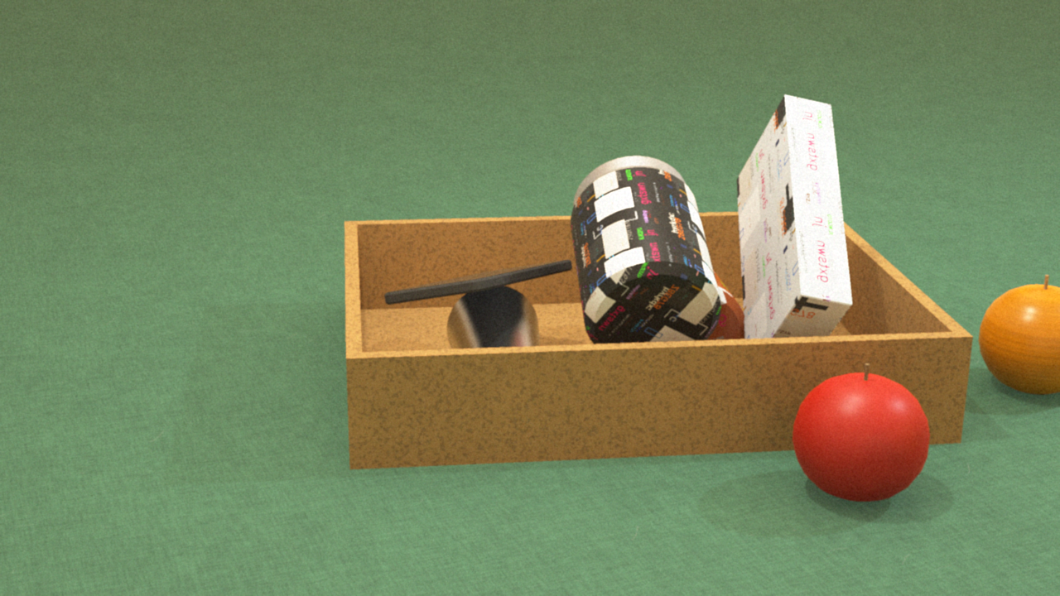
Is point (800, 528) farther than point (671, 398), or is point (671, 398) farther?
point (671, 398)

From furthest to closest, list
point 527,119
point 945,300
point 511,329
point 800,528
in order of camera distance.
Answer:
point 527,119 > point 945,300 > point 511,329 > point 800,528

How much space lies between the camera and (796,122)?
1.051m

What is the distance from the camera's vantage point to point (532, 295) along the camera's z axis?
1228 mm

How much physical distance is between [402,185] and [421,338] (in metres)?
0.471

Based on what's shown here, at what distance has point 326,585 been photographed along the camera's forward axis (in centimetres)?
80.7

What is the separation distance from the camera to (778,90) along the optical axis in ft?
6.879

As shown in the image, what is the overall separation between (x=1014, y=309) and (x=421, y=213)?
2.102 feet

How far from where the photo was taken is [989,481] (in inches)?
36.81

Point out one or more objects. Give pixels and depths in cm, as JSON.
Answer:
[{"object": "phone", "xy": [477, 282], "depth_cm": 96.7}]

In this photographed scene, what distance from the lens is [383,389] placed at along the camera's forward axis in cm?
92.7

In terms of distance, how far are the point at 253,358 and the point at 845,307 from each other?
43.9 cm

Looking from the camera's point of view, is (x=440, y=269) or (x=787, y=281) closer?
(x=787, y=281)

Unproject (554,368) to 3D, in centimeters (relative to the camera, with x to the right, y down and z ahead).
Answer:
(1.5, 4.4, 93.6)

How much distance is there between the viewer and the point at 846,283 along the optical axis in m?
0.974

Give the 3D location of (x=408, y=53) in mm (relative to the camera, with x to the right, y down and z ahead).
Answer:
(-190, -383, 2349)

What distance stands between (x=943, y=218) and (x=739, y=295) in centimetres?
34.8

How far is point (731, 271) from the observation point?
1242 millimetres
